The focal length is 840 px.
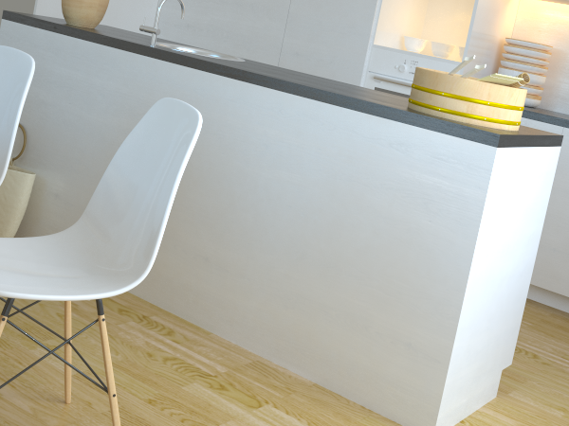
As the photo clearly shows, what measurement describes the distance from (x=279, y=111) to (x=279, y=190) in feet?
0.90

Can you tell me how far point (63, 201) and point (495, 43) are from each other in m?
2.54

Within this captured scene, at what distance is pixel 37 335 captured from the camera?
2.82 meters

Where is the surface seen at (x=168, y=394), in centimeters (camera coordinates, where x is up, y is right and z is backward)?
(-53, -34, -260)

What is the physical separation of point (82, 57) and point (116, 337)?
47.4 inches

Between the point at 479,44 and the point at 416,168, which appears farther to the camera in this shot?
the point at 479,44

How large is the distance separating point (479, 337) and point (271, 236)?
77 cm

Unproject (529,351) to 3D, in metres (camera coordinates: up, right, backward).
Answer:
(-0.58, 1.03, -3.57)

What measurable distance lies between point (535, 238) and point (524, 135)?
50 centimetres

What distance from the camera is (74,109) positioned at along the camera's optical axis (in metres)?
3.49

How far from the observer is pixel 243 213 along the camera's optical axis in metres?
3.00

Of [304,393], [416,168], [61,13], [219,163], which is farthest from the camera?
[61,13]

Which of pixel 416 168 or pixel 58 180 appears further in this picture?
pixel 58 180

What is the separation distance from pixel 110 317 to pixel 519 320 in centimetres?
145

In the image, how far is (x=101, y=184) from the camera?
2.27 m

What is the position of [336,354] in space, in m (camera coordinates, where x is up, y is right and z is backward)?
(-0.46, 0.17, -2.81)

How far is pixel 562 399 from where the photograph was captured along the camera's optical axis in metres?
3.13

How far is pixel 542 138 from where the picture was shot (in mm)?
2732

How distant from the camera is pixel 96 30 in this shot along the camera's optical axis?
11.7ft

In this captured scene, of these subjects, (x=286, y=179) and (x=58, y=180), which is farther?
(x=58, y=180)

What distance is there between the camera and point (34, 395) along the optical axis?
2.45 meters

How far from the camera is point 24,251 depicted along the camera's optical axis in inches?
85.1

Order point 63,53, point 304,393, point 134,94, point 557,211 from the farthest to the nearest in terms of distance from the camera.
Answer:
1. point 557,211
2. point 63,53
3. point 134,94
4. point 304,393
